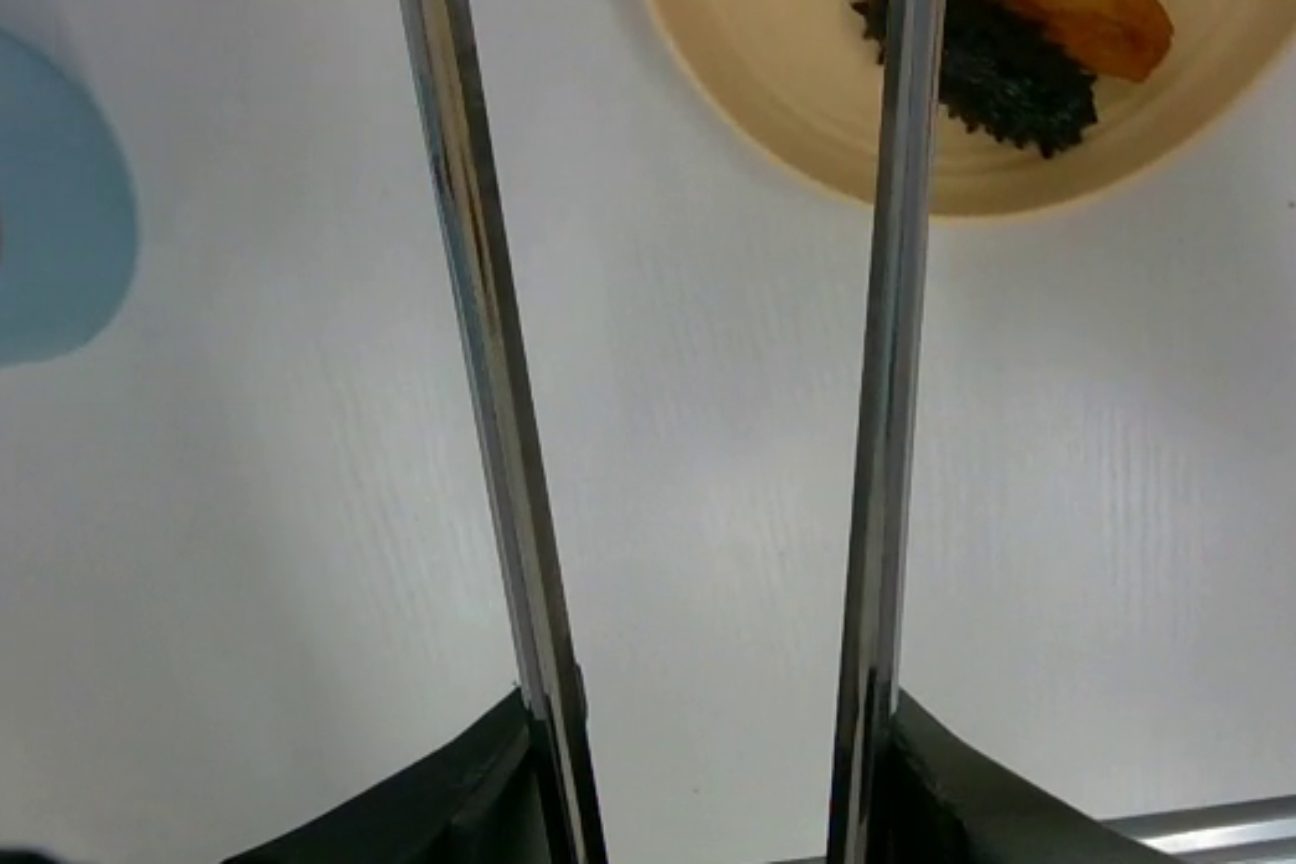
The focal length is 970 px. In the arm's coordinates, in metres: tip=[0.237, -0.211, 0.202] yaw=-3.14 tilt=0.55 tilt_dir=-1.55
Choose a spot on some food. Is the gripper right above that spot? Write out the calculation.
Food: at (1101, 13)
Going straight down, the gripper lands at: (722, 442)
Gap right in the picture ≈ 0.103 m
Gap up in the picture ≈ 0.124 m
Picture right, in the arm's axes = (cos(yaw), sin(yaw)) = (cos(-3.14), sin(-3.14)) = (-1.000, -0.002)
Picture up, in the arm's axes = (-sin(yaw), cos(yaw)) = (0.002, -1.000)
Move = gap right × picture right + gap up × picture up = 0.103 × (-1.000, -0.002) + 0.124 × (0.002, -1.000) = (-0.103, -0.124) m
Target = tip + move = (0.237, -0.211) + (-0.103, -0.124) = (0.134, -0.335) m
Distance to move = √((-0.103)² + (-0.124)²) = 0.161 m
Lined up (within 0.02 m)? 0.161 ≥ 0.02, so no
